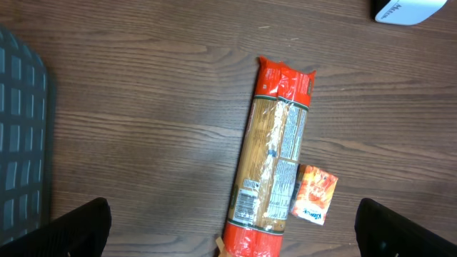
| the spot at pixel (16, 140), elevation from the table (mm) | 89 |
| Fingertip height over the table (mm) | 252 |
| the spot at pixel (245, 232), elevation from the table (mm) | 32 |
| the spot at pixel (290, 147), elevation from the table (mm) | 36 |
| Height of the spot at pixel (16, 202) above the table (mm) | 83 |
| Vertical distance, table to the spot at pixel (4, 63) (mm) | 115 |
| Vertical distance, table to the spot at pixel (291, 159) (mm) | 34 |
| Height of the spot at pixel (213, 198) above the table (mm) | 0 |
